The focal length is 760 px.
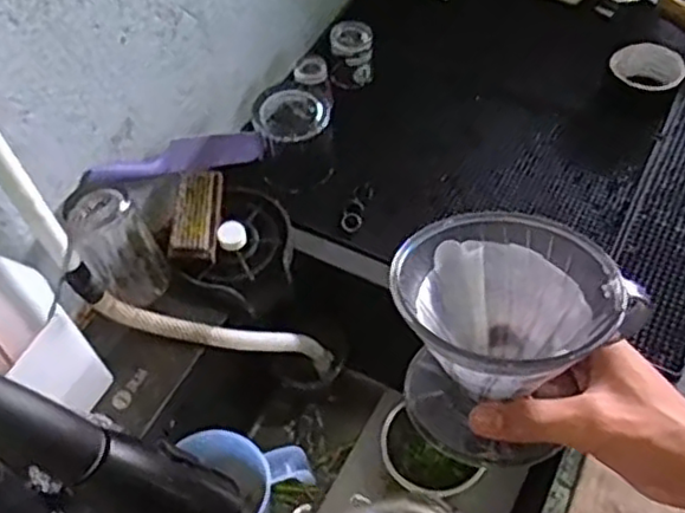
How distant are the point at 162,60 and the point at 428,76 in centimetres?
33.4

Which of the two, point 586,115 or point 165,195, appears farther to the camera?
point 586,115

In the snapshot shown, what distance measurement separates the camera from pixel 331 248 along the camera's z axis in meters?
0.803

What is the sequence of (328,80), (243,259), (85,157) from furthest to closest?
(328,80)
(243,259)
(85,157)

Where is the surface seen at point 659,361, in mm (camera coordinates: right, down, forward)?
(304, 101, 718)

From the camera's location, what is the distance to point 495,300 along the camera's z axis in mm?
429

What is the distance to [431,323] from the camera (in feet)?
1.327

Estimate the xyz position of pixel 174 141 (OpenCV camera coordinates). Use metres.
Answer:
(-0.169, -0.116, 0.772)

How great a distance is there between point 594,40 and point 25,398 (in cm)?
84.3

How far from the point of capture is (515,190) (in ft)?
2.719

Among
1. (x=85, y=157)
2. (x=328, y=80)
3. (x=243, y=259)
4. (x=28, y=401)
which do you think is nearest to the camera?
(x=28, y=401)

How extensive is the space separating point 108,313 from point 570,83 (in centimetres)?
60.0

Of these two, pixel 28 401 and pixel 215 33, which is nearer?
pixel 28 401

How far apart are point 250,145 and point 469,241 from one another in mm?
479

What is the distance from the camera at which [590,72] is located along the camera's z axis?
92.7cm

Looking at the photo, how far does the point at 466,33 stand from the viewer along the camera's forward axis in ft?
3.146

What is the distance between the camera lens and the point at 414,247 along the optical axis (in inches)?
15.71

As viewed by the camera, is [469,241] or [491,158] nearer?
[469,241]

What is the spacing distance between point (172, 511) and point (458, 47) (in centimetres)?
71.2

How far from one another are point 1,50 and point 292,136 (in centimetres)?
29.6

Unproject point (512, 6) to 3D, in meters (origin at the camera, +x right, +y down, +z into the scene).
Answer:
(0.227, -0.333, 0.999)

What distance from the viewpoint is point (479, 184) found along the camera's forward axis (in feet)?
2.748

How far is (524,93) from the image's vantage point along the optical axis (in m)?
0.906
